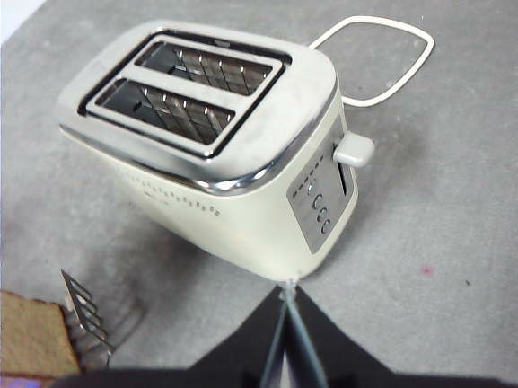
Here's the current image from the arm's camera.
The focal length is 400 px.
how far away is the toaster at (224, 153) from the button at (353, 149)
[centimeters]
10 cm.
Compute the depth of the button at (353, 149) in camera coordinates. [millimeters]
321 mm.
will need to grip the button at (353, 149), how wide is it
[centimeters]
3 cm.
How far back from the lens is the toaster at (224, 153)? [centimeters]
29 cm.
